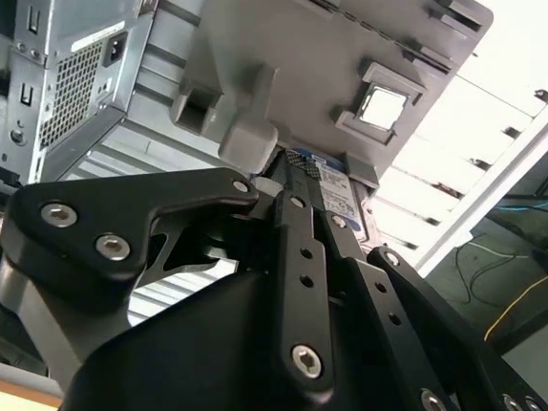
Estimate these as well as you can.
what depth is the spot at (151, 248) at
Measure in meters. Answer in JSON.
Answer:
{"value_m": 0.094}
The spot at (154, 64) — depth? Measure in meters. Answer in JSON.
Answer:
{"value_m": 0.341}
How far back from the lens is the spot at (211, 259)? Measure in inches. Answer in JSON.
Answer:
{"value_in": 4.5}
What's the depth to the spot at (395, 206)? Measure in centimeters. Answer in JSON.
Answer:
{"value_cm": 41.8}
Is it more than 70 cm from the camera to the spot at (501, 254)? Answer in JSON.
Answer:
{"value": true}
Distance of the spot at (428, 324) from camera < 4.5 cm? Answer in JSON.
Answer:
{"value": false}
